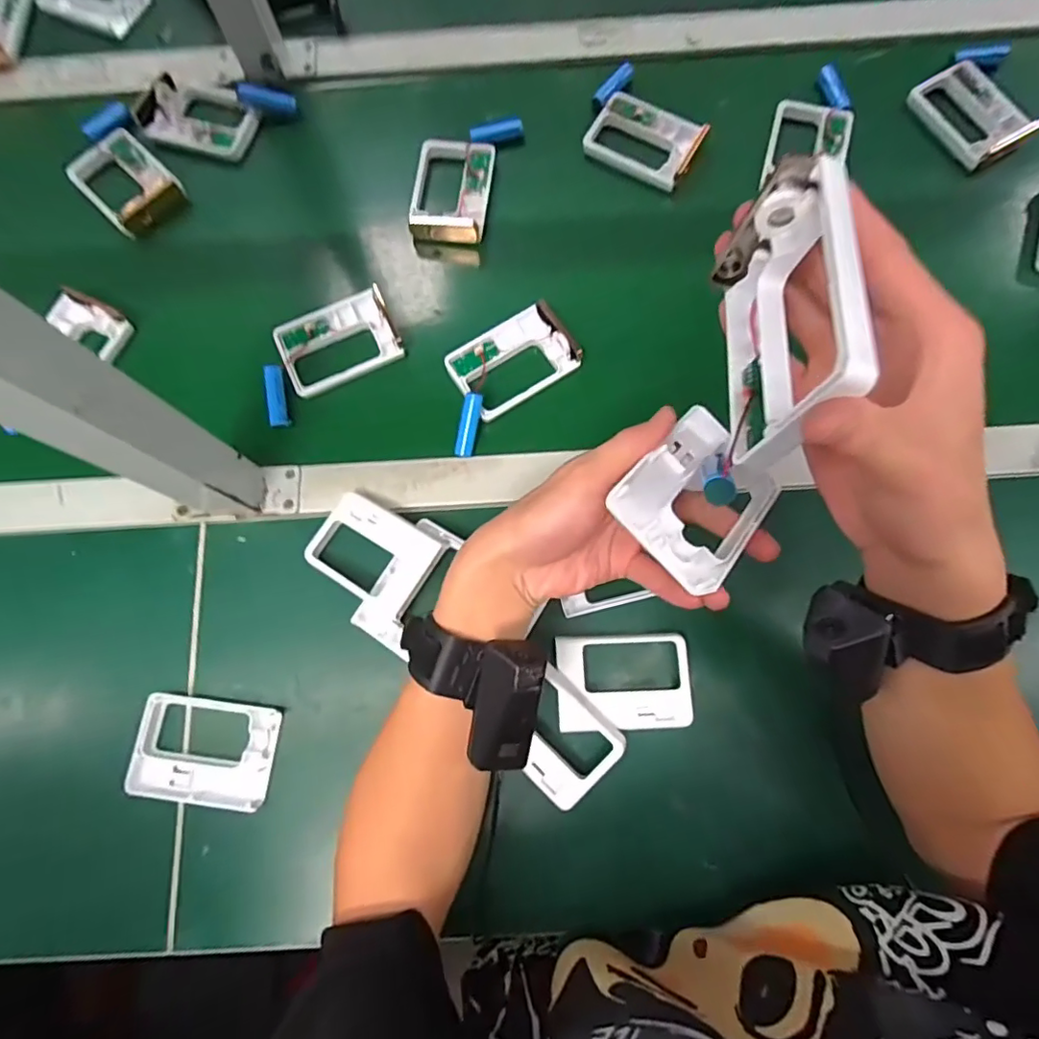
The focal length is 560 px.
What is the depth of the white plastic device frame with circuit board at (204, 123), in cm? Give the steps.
Edges: (134, 103), (256, 134)
Physical span ≈ 12.0 cm
Span in pixels = √((256 − 134)² + (134 − 103)²) = 126 px
Distance from the camera = focal length × physical span ÷ span in pixels = 560 × 12.0 ÷ 126 = 53.3 cm
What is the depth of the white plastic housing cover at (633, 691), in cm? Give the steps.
Edges: (557, 701), (692, 701)
Physical span ≈ 9.5 cm
Span in pixels = 692 − 557 = 135 px
Distance from the camera = focal length × physical span ÷ span in pixels = 560 × 9.5 ÷ 135 = 39.4 cm
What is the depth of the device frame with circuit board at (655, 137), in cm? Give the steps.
Edges: (596, 117), (692, 161)
Physical span ≈ 9.7 cm
Span in pixels = √((692 − 596)² + (161 − 117)²) = 106 px
Distance from the camera = focal length × physical span ÷ span in pixels = 560 × 9.7 ÷ 106 = 51.2 cm
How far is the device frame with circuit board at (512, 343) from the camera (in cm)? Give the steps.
Edges: (461, 392), (566, 329)
Physical span ≈ 10.1 cm
Span in pixels = √((566 − 461)² + (392 − 329)²) = 122 px
Distance from the camera = focal length × physical span ÷ span in pixels = 560 × 10.1 ÷ 122 = 46.4 cm
